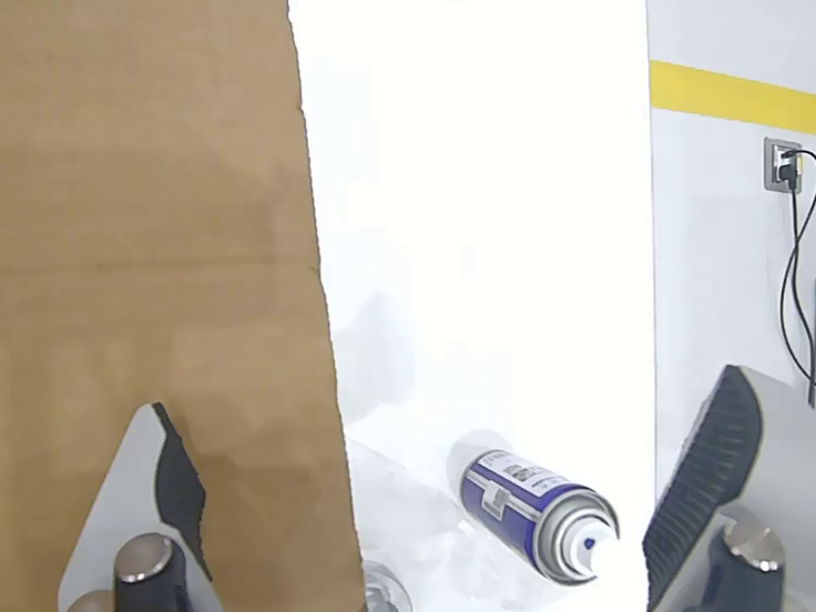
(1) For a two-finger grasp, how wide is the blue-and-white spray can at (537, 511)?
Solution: approximately 4.3cm
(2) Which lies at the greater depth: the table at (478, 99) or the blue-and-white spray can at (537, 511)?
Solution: the table
